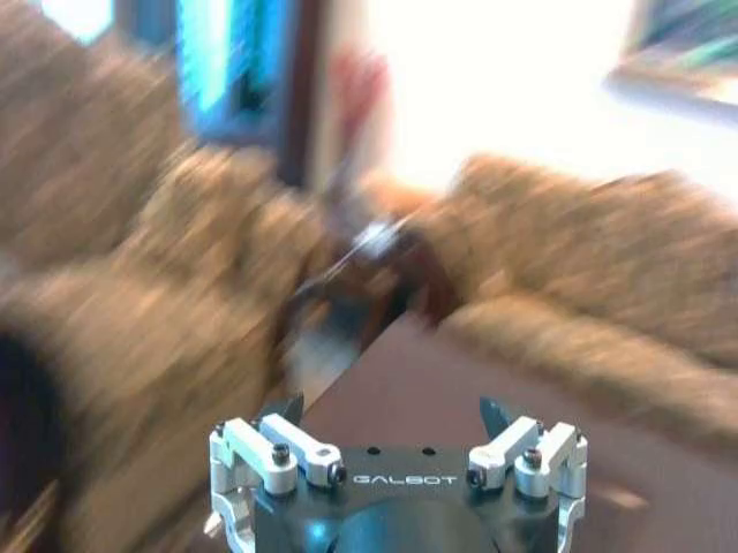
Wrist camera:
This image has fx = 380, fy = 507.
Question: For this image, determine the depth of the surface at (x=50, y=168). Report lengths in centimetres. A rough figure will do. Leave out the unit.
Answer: 110

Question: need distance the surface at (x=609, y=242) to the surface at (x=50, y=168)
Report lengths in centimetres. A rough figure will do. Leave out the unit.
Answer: 226

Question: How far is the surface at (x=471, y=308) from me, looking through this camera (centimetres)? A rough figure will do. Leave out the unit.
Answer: 173

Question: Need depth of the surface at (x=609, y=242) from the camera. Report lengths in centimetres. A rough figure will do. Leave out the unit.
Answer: 185

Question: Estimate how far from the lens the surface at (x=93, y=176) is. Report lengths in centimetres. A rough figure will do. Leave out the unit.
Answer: 118

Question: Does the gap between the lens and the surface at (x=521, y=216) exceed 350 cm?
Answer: nope

